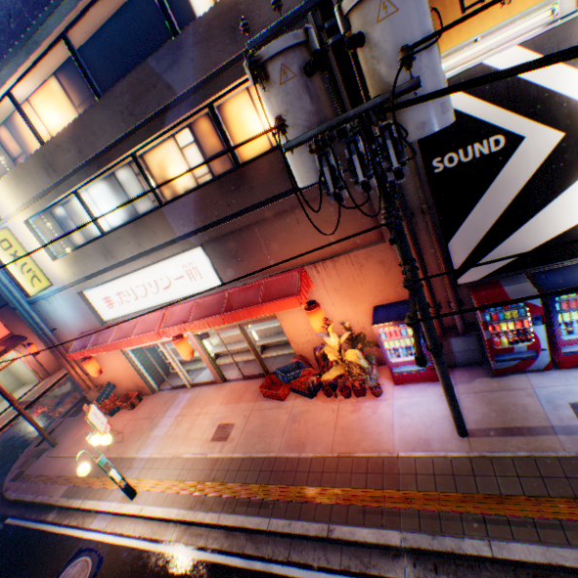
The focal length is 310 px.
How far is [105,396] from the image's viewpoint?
13.6 metres

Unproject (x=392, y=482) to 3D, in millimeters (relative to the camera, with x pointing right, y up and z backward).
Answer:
(2108, -3949, -6609)

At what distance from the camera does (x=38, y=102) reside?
9327mm

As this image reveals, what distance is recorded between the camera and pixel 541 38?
16.8ft

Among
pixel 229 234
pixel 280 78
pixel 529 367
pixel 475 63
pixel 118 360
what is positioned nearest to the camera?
pixel 280 78

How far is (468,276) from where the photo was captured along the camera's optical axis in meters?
7.39

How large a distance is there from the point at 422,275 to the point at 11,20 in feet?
38.8

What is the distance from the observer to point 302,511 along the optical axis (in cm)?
685

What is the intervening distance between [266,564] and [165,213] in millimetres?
8702

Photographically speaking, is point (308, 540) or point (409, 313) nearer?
point (409, 313)

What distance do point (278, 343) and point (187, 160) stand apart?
758cm

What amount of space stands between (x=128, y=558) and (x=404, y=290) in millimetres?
9556

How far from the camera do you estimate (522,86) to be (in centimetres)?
547

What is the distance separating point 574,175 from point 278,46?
601cm

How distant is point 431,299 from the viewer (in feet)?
25.4

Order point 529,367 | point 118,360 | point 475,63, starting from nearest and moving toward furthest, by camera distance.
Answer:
1. point 475,63
2. point 529,367
3. point 118,360

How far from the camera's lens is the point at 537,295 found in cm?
309

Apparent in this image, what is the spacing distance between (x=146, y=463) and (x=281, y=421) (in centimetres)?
479

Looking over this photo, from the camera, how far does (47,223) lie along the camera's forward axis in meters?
11.3

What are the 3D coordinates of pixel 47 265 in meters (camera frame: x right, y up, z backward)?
(-9.10, 0.90, -11.46)

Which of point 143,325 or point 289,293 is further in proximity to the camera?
point 143,325

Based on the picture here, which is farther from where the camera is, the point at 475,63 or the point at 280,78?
the point at 475,63

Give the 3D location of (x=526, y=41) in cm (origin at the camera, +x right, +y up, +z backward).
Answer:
(392, 410, -517)
